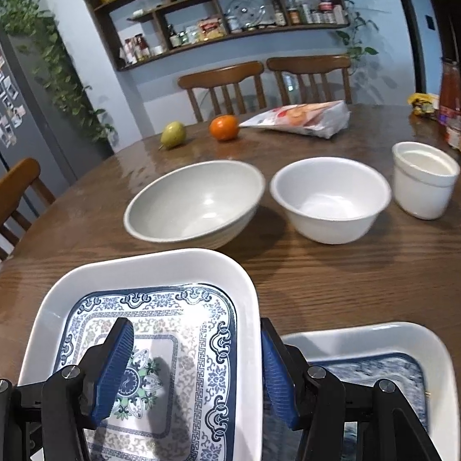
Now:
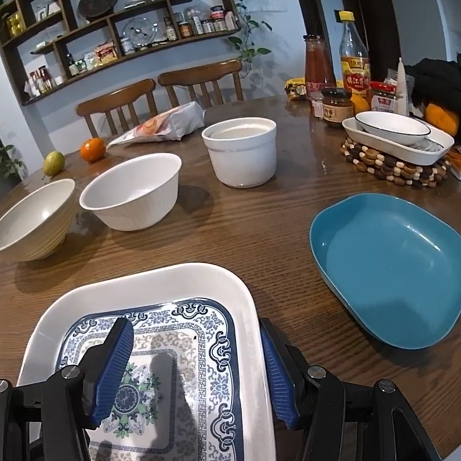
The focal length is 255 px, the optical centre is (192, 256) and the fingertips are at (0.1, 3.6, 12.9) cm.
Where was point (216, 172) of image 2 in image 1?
[400, 197]
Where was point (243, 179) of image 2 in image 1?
[424, 212]
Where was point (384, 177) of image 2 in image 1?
out of view
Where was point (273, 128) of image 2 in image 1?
[456, 169]
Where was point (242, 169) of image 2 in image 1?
[428, 203]
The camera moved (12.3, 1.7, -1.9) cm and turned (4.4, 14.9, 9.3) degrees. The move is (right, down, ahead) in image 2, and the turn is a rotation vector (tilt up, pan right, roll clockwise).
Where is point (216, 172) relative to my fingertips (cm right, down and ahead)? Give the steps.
In image 1: (400, 197)
Lens distortion: too large to triangulate
Estimated depth ≈ 27.5 cm
Right of the camera ≈ 2.7 cm
Down from the camera ≈ -9.4 cm
From the fingertips = (right, down, depth) − fingertips = (2.7, -9.4, 27.5) − (0.1, 3.6, 12.9) = (2.6, -13.0, 14.6) cm
Between the fingers? no
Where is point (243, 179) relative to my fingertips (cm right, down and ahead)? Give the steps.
In image 1: (424, 212)
Lens distortion: too large to triangulate
Estimated depth ≈ 25.5 cm
Right of the camera ≈ 5.4 cm
Down from the camera ≈ -8.0 cm
From the fingertips = (right, down, depth) − fingertips = (5.4, -8.0, 25.5) − (0.1, 3.6, 12.9) = (5.3, -11.6, 12.6) cm
Between the fingers? no
